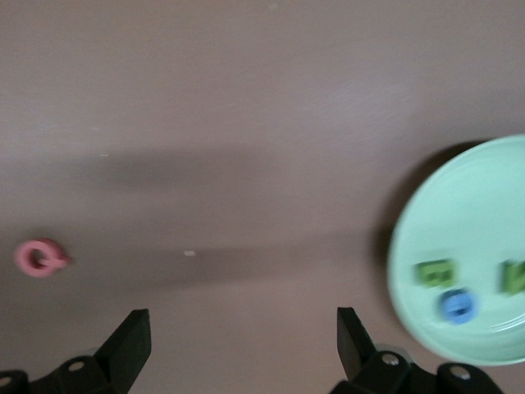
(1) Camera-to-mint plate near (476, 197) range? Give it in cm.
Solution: 27.0 centimeters
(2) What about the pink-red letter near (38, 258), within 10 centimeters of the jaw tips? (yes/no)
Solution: no
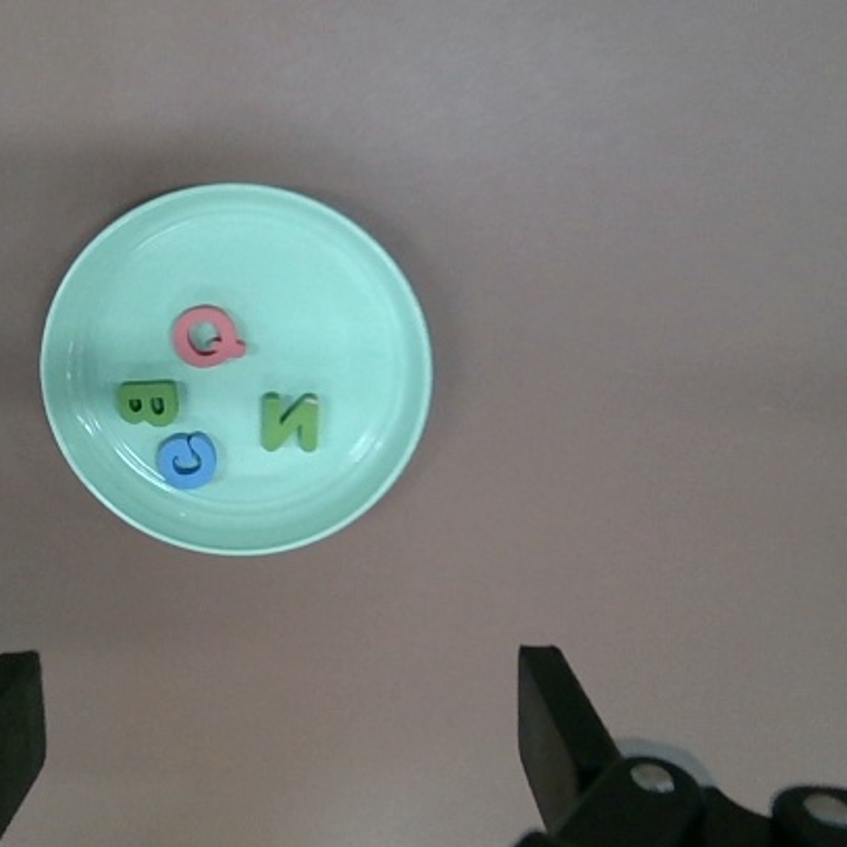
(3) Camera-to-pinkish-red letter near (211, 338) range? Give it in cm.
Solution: 42.3 centimeters
